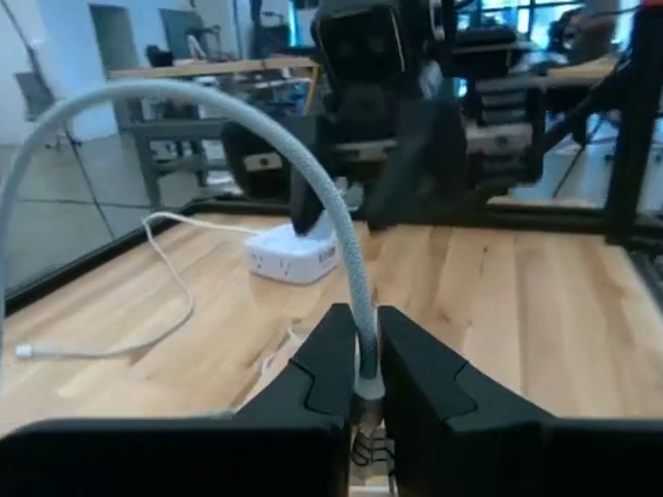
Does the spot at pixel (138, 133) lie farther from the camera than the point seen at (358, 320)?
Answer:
yes
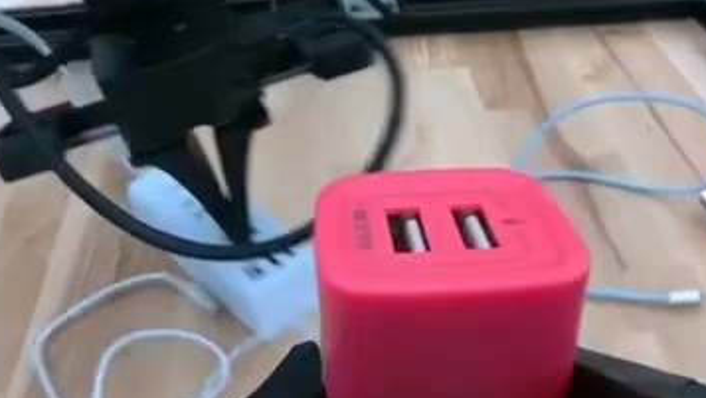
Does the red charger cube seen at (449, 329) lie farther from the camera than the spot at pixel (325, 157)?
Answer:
no
